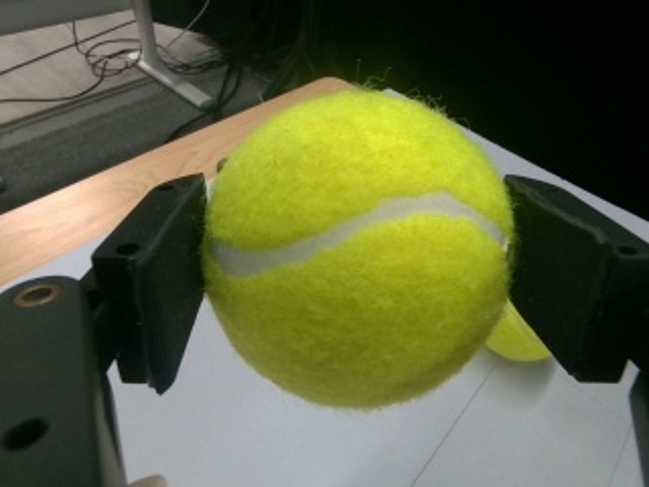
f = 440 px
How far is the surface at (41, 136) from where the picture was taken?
1.538 m

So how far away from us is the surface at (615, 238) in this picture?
0.078 m

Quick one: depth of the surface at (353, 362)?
0.069 m

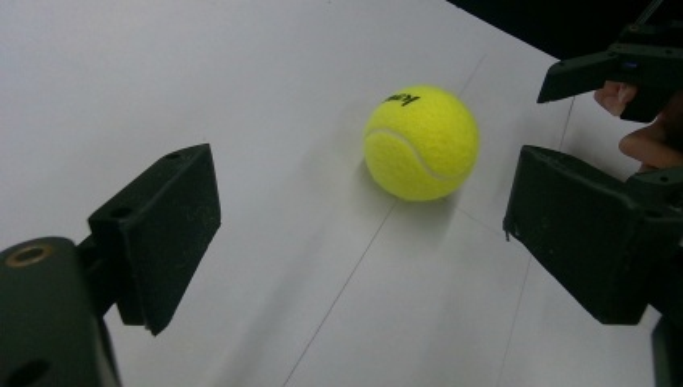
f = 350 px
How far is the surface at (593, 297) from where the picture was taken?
0.072 m

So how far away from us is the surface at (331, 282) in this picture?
0.187 m

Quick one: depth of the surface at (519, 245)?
0.229 m

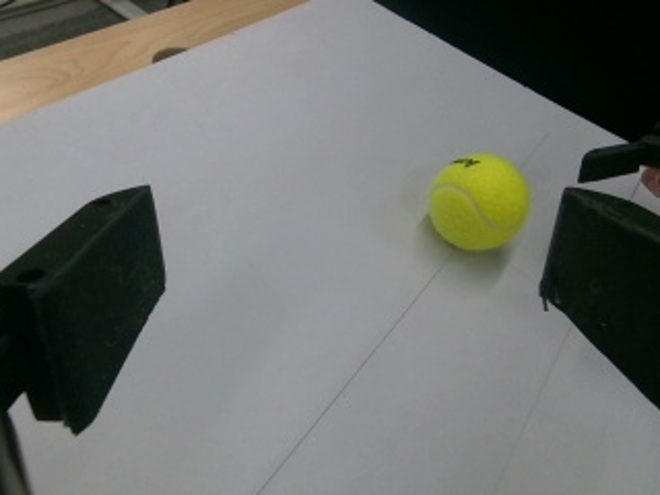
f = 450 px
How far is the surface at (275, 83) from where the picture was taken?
0.408 m

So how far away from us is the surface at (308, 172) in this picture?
0.347 m

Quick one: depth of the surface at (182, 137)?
0.342 m

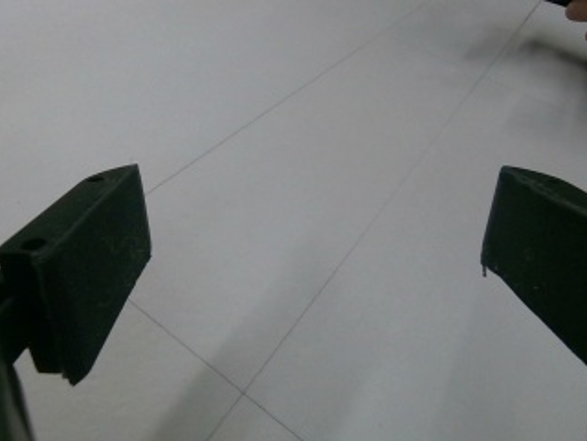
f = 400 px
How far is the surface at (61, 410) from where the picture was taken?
0.121 m

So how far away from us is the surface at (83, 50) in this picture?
0.258 m

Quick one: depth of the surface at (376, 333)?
0.157 m

